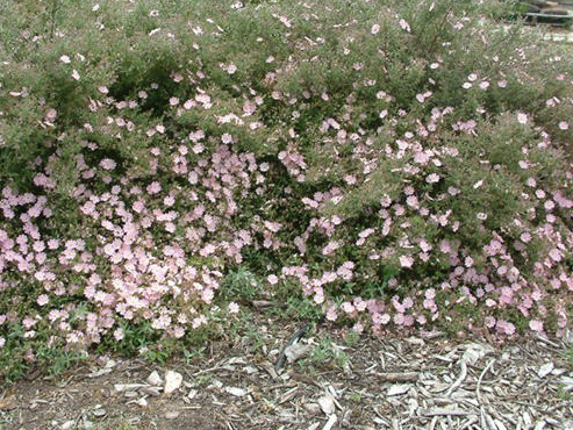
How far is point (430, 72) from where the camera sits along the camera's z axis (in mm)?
4107

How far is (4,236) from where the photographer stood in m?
3.27

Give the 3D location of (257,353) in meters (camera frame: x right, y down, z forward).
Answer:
(-0.13, 0.62, 3.15)

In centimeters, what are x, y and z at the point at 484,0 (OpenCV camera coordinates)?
(141, -154, 509)

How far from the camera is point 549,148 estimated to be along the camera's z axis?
3970 mm

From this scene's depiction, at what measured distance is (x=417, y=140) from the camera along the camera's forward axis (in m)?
3.85

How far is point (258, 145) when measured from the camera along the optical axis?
3744 mm

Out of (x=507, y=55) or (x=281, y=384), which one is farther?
(x=507, y=55)

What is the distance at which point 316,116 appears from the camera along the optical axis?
407 centimetres

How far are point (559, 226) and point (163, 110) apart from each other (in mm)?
2296

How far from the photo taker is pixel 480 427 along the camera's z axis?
2821 mm

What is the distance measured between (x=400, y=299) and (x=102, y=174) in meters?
1.62

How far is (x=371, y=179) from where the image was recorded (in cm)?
359

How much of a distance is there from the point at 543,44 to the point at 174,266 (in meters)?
3.04

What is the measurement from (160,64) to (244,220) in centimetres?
99

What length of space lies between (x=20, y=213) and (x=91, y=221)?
0.38m

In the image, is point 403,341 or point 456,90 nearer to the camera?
point 403,341

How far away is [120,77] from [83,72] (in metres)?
0.37

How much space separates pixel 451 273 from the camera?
3590 mm

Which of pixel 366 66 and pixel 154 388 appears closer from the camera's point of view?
pixel 154 388

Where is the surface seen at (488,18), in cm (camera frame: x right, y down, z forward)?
(146, -142, 513)
